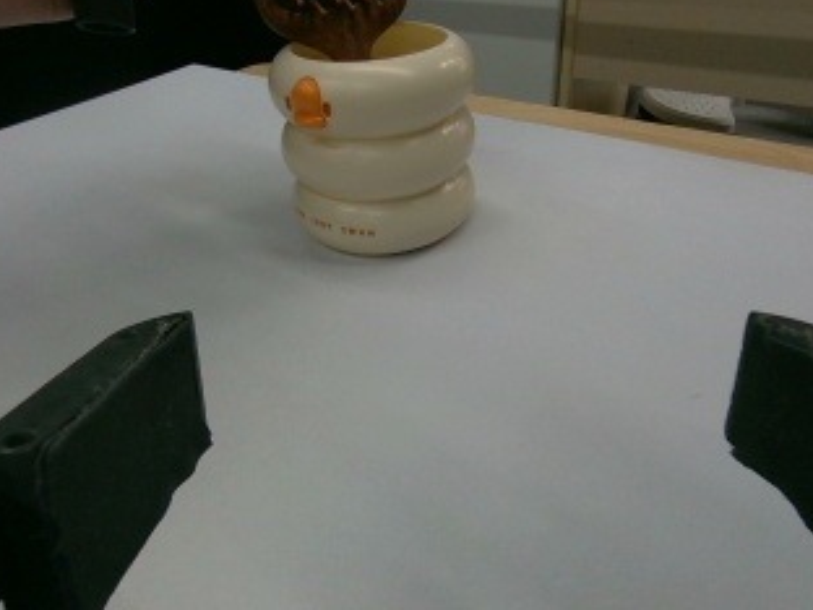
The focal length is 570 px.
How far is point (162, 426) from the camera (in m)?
0.080
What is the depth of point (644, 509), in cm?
18.0
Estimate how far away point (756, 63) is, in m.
1.226
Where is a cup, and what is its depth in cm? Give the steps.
Pixel: (381, 142)
Edges: (367, 60), (407, 251)
Size in the image = √((407 − 367)² + (251 − 60)²) = 195 px
Physical size ≈ 9.5 cm
Distance = focal length × physical size ÷ size in the image = 570 × 9.5 ÷ 195 = 27.8 cm
